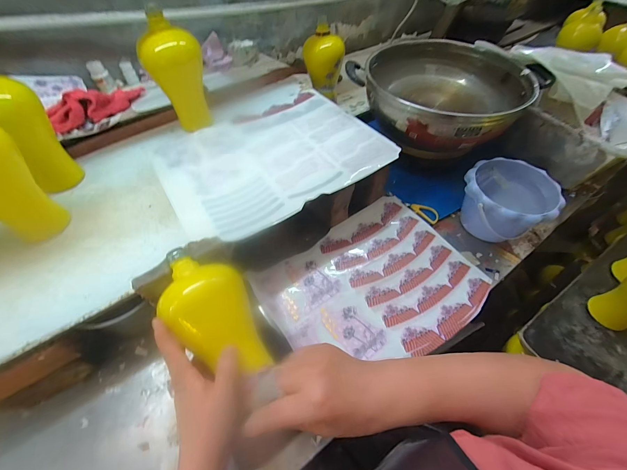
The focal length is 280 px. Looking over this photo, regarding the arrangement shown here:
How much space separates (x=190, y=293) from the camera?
332 mm

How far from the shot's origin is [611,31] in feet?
2.69

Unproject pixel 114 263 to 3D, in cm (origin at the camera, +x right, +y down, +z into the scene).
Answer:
(-28.8, 4.1, 40.4)

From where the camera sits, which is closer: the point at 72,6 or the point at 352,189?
the point at 352,189

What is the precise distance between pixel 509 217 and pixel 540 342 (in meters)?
0.25

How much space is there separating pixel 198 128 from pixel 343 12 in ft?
2.42

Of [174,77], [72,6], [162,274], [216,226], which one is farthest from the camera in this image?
[72,6]

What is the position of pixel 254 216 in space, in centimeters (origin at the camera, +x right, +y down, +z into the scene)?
(-9.4, -2.9, 44.8)

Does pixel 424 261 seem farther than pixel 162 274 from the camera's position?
Yes

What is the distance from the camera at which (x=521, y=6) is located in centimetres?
93.6

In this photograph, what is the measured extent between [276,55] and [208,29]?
0.24m

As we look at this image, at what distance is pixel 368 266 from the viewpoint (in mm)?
535

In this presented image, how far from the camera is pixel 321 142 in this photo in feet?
1.79

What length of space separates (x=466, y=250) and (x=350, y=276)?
0.805 feet

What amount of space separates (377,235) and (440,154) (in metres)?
0.21

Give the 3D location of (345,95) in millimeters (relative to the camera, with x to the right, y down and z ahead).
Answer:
(97, -428, 858)

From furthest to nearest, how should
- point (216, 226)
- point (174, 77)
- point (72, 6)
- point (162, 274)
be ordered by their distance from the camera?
point (72, 6) → point (174, 77) → point (216, 226) → point (162, 274)

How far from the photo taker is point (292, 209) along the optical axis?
0.45 m

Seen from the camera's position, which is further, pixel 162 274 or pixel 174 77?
pixel 174 77

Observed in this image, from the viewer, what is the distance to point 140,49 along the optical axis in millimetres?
470

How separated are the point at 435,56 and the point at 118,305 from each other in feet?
2.69

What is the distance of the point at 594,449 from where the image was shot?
0.20 metres

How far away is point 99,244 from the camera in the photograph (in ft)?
1.40
